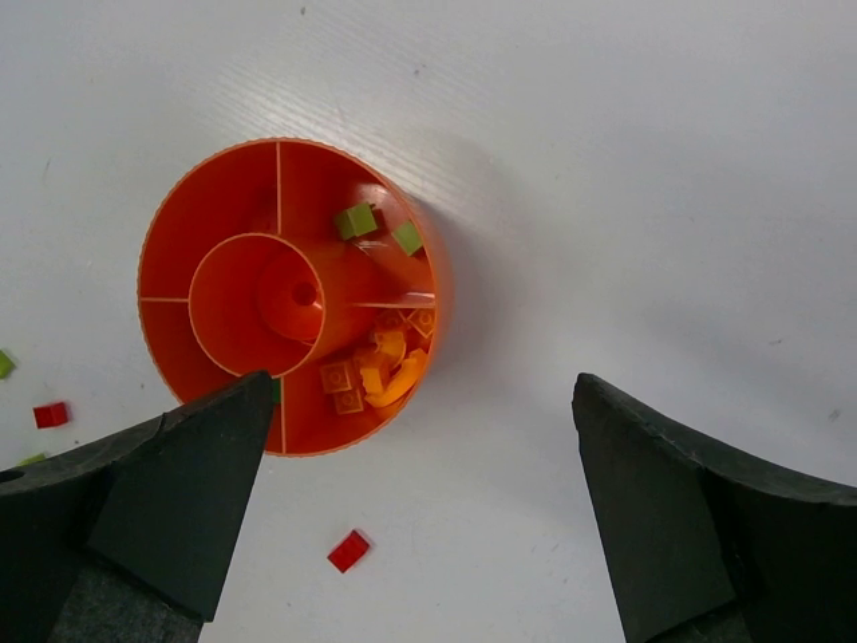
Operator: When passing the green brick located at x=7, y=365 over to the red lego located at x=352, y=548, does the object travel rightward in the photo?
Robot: yes
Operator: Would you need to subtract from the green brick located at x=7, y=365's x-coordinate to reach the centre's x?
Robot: no
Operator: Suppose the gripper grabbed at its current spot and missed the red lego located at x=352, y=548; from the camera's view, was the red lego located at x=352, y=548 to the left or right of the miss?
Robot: left
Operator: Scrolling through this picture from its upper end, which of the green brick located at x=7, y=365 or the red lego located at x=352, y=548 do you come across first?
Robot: the green brick
